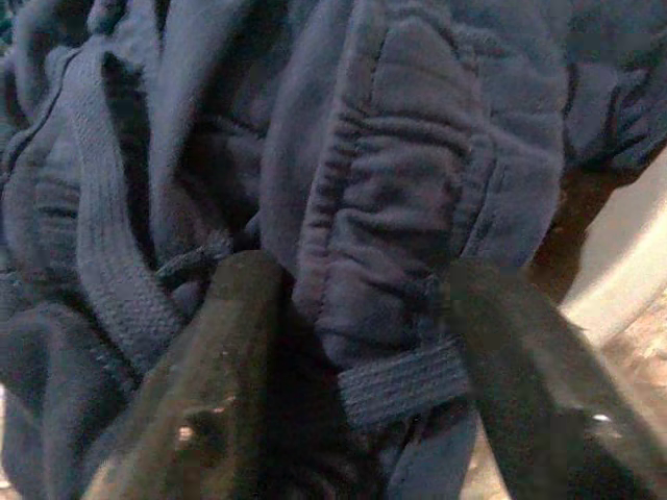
dist the navy garment at (397, 209) to pixel (589, 116)? Answer in cm. roughly 9.5 cm
Under 7 cm from the camera, pixel (396, 101)? Write 1 for yes and 0 for no. 0
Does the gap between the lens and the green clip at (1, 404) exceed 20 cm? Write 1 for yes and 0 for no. I don't see a green clip.
